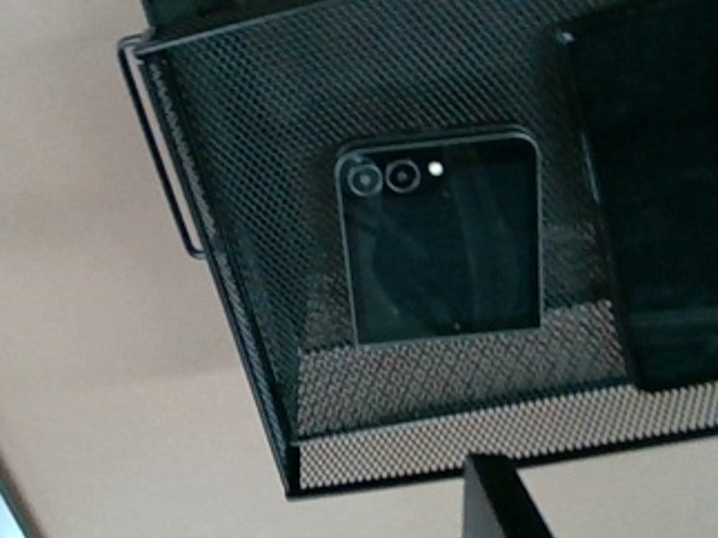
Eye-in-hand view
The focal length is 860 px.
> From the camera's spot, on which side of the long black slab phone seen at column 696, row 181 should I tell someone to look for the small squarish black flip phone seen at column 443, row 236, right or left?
left
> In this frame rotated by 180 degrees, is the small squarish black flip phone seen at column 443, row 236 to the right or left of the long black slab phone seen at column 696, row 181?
right
